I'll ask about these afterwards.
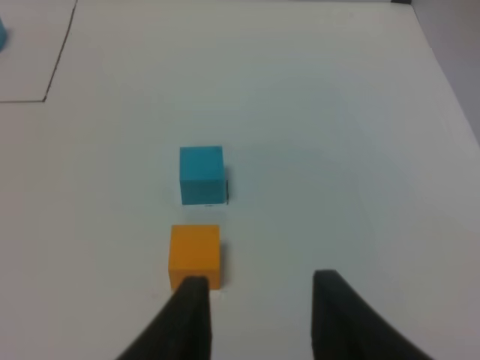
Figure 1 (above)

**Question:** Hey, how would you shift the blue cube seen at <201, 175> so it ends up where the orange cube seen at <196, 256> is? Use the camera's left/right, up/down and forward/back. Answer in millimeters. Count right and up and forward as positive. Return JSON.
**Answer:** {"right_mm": 0, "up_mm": -64, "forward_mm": -48}

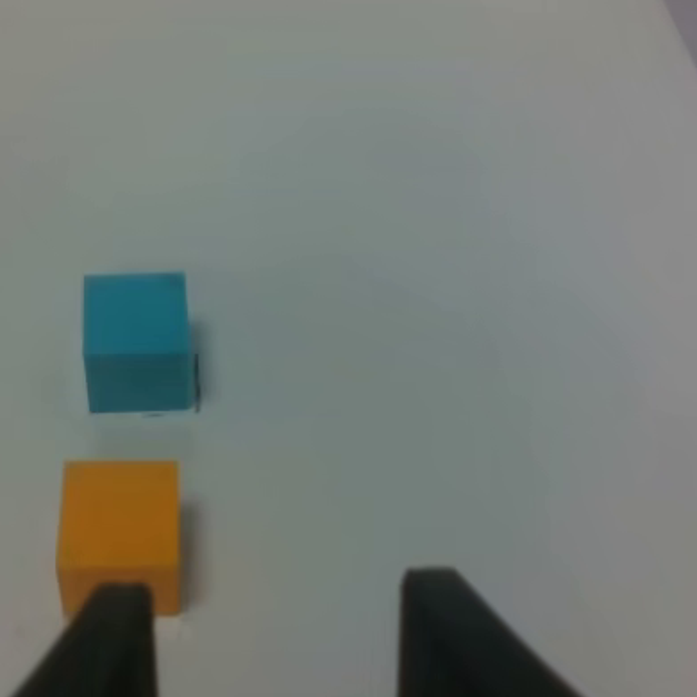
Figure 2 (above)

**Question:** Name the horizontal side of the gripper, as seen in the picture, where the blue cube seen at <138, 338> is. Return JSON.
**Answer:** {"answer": "left"}

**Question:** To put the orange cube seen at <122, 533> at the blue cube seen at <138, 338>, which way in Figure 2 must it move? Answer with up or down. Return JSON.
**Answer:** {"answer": "up"}

